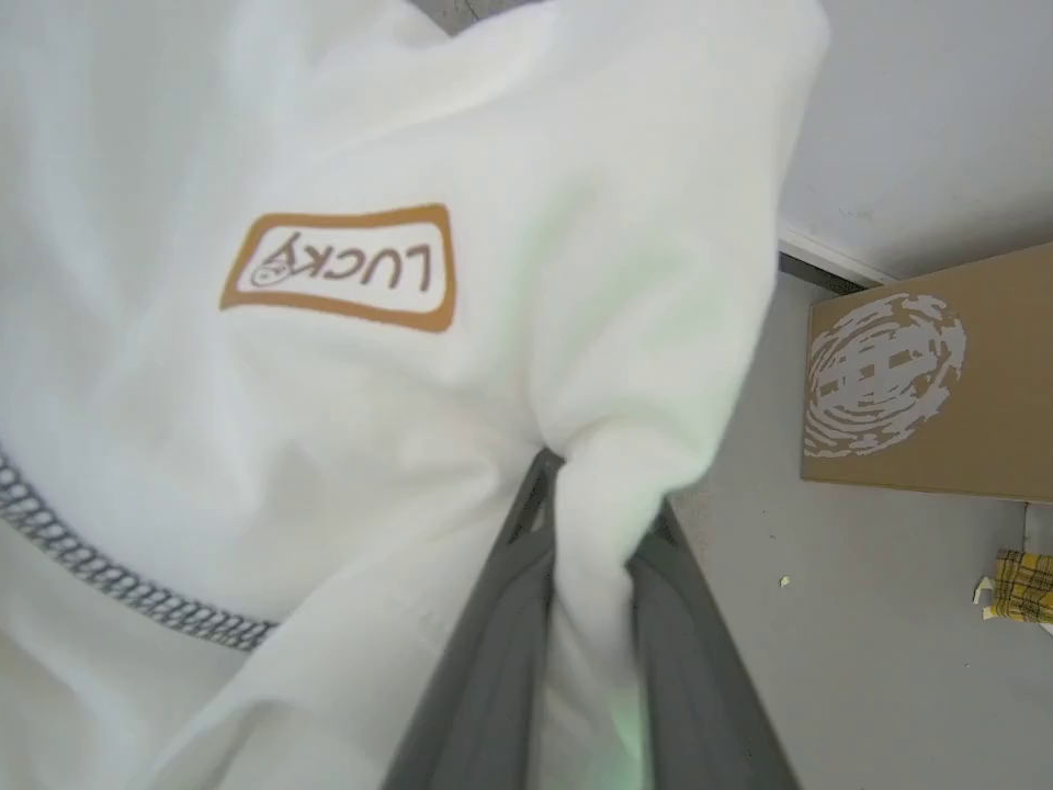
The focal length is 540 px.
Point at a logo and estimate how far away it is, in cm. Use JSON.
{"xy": [887, 358], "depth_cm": 63.4}
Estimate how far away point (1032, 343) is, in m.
0.52
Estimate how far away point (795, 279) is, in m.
0.72
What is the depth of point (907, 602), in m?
0.78
